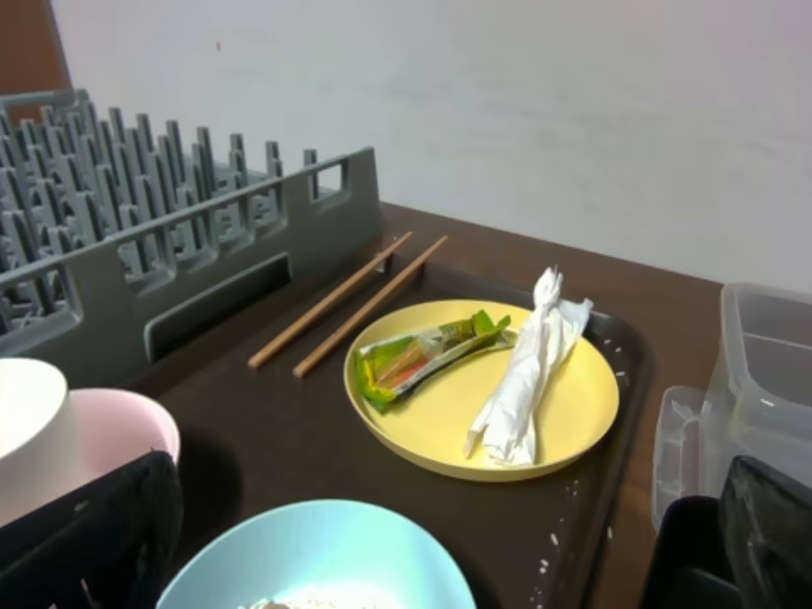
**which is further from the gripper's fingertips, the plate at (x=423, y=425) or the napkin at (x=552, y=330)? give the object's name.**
napkin

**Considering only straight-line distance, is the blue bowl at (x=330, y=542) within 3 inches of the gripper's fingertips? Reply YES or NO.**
NO

